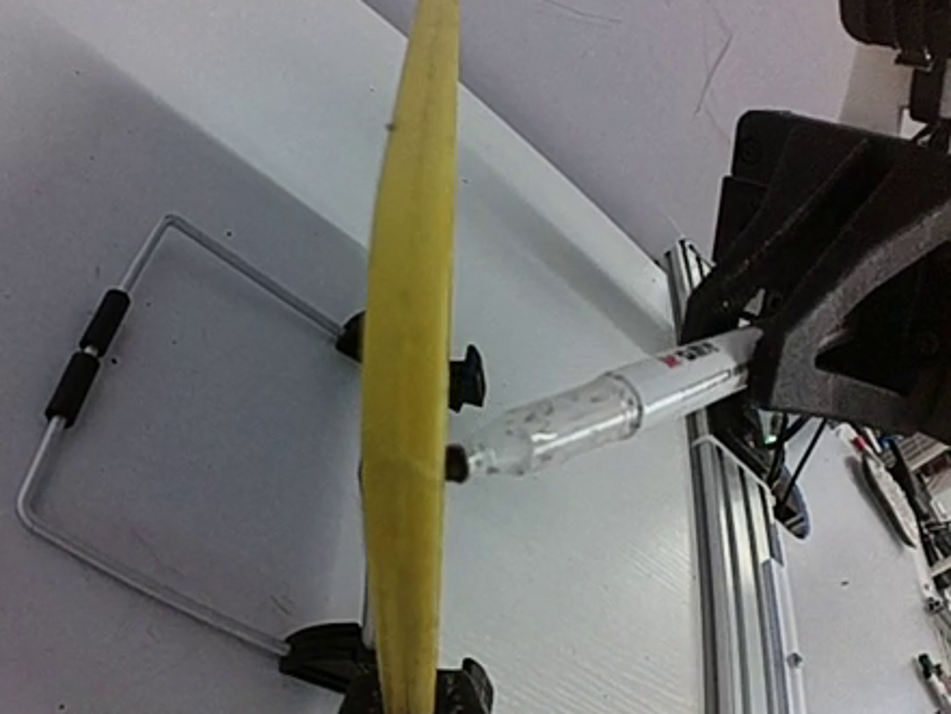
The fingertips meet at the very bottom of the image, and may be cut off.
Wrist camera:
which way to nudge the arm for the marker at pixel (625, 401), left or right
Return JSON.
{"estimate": "right"}
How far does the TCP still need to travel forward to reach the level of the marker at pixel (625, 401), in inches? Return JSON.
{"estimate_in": 0.8}
